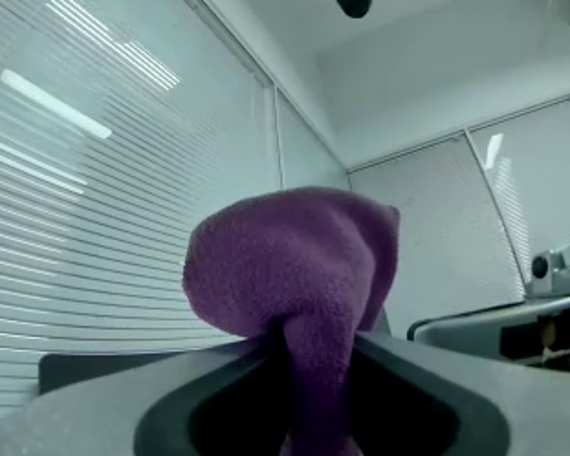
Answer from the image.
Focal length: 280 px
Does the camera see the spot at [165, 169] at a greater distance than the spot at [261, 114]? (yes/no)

No

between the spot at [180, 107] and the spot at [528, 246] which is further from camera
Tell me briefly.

It would be the spot at [528, 246].

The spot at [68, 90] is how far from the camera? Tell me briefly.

About 49.0 cm from the camera.

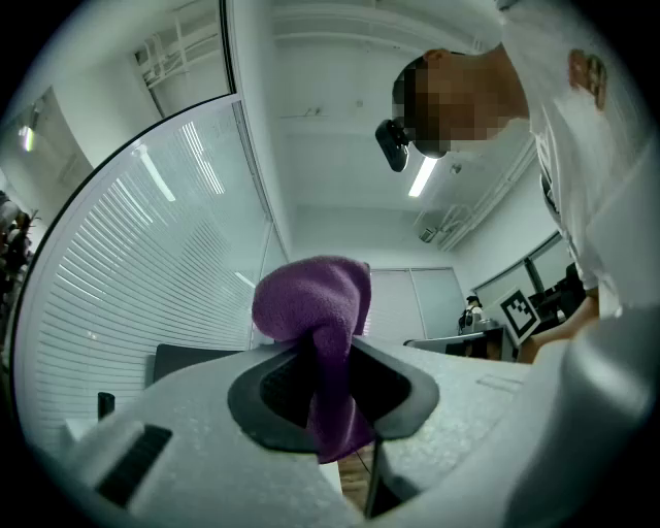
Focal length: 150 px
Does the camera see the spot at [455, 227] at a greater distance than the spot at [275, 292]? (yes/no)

Yes

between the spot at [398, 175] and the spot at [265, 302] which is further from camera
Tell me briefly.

It would be the spot at [398, 175].

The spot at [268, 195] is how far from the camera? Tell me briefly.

About 151.8 cm from the camera.

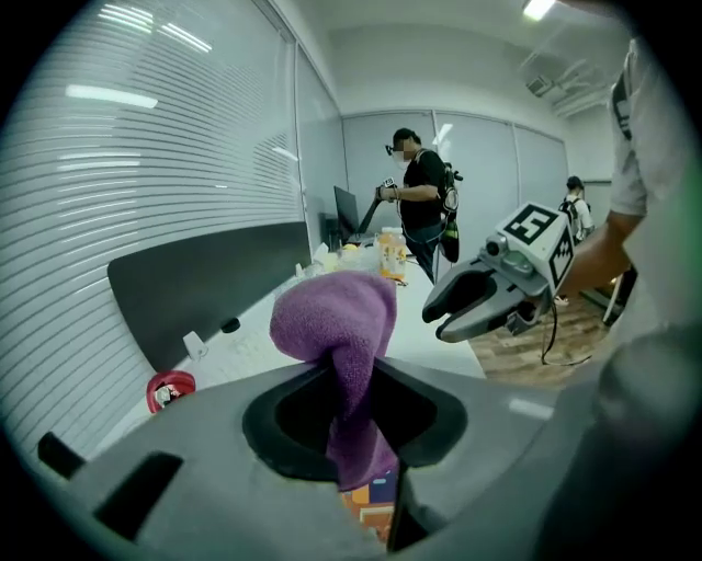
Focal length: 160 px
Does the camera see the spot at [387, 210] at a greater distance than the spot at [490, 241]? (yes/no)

Yes

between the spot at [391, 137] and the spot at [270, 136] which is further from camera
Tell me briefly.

It would be the spot at [391, 137].

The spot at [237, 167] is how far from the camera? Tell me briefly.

About 42.3 cm from the camera.

